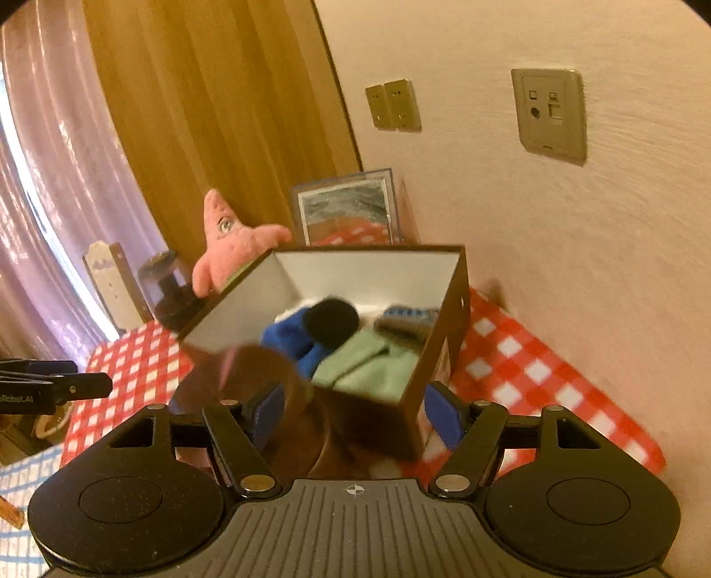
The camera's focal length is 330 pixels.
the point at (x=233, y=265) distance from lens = 61.8 centimetres
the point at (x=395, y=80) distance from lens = 45.2 centimetres
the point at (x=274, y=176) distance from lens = 70.7 centimetres
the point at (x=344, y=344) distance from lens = 43.0 centimetres
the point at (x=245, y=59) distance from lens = 54.2 centimetres
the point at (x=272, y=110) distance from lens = 62.7 centimetres
